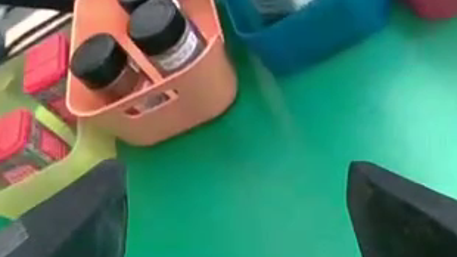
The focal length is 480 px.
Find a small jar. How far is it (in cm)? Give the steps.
Location: (164, 34)
Edges: (140, 7), (189, 62)
Size in pixels = √((189 - 140)² + (62 - 7)²) = 74 px
True size ≈ 5.9 cm
Depth = focal length · true size / size in pixels = 480 · 5.9 / 74 = 38.3 cm
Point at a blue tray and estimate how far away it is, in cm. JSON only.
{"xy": [347, 14], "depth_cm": 37.8}
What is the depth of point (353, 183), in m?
0.106
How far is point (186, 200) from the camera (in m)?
0.396
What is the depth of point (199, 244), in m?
0.365
